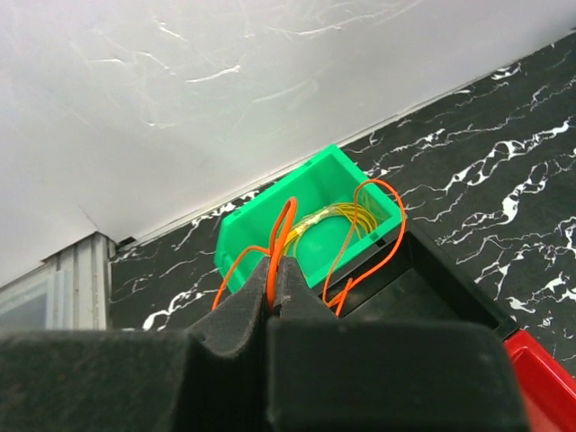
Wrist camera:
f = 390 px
<question>At what distance from the camera does the point at (x=334, y=94) appear? I need it in centimeters.</question>
<answer>Roughly 49.6 centimetres.</answer>
<question>Quick check: how far is the point at (x=116, y=114) from the point at (x=331, y=139)? I need it in centimeters.</question>
<answer>About 27.4 centimetres.</answer>
<question>What's the camera depth reading for the point at (x=242, y=338)? I need it in centimeters.</question>
<answer>Maybe 7.2 centimetres.</answer>
<question>Give the 3D distance separating the point at (x=242, y=338) and the point at (x=57, y=89). I need it in centimeters.</question>
<answer>42.0 centimetres</answer>
<question>Depth to the point at (x=331, y=139), please. I need it in centimeters.</question>
<answer>I'd estimate 54.5 centimetres.</answer>
<question>Tell me how far into the scene the point at (x=340, y=292) sits, measured from the camera. I need it in centimeters.</question>
<answer>It's roughly 34.4 centimetres from the lens.</answer>
